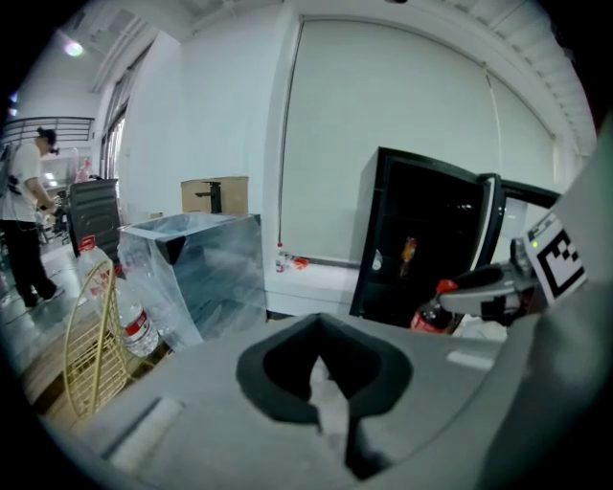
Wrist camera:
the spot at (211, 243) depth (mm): 443
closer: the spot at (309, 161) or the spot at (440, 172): spot at (440, 172)
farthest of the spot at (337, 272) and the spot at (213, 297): spot at (337, 272)
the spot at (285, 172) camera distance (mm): 890
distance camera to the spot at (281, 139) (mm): 805
